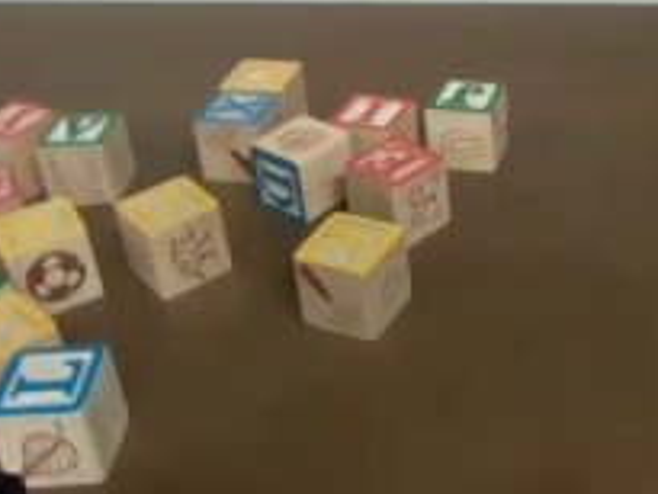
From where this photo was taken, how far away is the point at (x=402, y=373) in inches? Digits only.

14.3

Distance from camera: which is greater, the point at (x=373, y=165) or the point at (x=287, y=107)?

point at (x=287, y=107)

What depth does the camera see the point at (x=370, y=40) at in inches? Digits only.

23.3

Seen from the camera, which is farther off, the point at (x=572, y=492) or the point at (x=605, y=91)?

point at (x=605, y=91)

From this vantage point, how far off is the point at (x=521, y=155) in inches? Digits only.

18.4

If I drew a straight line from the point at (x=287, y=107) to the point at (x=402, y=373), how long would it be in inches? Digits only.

6.4

